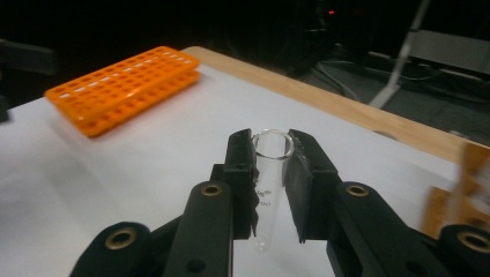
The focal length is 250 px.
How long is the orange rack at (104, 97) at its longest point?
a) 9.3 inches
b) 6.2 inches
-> a)
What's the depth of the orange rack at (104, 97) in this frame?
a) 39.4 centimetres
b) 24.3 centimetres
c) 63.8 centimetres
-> a)
